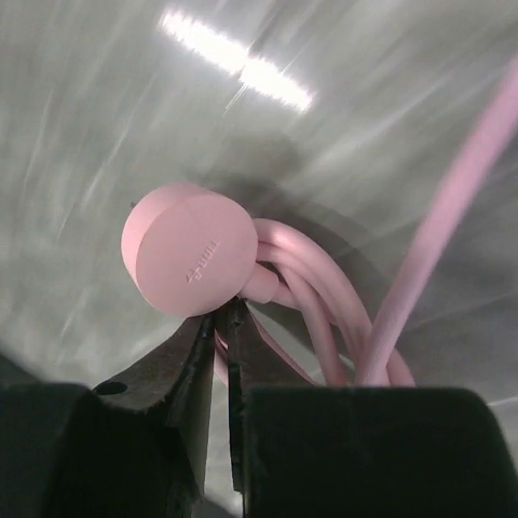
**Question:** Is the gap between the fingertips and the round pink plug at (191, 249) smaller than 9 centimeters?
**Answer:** Yes.

